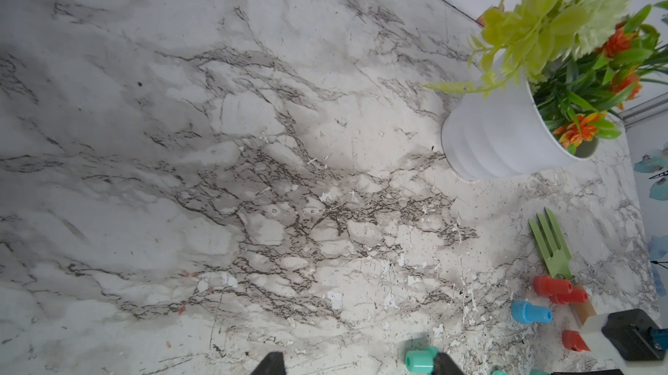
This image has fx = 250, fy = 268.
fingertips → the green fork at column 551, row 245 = 41 cm
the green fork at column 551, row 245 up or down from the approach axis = down
